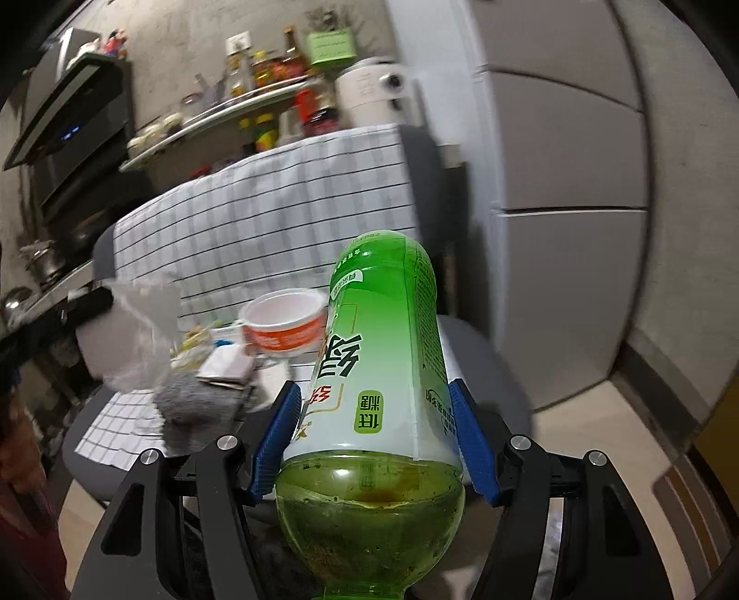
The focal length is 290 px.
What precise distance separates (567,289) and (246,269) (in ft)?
2.21

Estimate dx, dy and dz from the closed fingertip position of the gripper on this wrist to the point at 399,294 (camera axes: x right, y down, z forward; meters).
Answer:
(0.011, -0.046, 0.001)

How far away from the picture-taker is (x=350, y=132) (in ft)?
1.46

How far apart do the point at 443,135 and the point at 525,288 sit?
1.432ft

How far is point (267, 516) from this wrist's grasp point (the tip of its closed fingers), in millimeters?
209

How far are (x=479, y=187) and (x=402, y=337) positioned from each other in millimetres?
527

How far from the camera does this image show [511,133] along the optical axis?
365 mm

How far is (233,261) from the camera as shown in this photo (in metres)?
0.48

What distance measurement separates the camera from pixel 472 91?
0.38 m

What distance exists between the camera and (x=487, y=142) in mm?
413

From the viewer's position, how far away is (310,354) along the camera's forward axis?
1.468 feet

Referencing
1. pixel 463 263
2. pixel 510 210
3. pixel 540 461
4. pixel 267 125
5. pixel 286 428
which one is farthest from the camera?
pixel 267 125

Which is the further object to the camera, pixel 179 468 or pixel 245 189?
pixel 245 189

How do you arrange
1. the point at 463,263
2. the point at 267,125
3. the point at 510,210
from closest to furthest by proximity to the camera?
1. the point at 510,210
2. the point at 463,263
3. the point at 267,125

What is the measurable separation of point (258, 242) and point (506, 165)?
456mm

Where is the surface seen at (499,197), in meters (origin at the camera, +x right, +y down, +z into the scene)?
(0.227, -0.210, 0.442)

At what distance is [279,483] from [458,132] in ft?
2.21

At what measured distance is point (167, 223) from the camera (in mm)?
447

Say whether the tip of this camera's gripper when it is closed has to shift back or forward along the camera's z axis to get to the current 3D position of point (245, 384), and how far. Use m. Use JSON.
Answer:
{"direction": "forward", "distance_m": 0.203}

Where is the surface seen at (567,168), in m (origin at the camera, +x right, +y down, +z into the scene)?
(0.374, -0.279, 0.396)

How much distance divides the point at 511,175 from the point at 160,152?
42.32 inches

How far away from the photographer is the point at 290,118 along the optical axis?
68.5 centimetres

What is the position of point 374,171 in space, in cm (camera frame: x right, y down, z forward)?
(0.3, -24.8, 44.7)

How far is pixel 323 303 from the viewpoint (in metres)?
0.45

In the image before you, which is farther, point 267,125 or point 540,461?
point 267,125

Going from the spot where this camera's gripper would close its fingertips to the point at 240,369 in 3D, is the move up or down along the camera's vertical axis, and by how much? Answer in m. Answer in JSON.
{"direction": "down", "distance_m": 0.038}

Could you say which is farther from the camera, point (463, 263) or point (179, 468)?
point (463, 263)
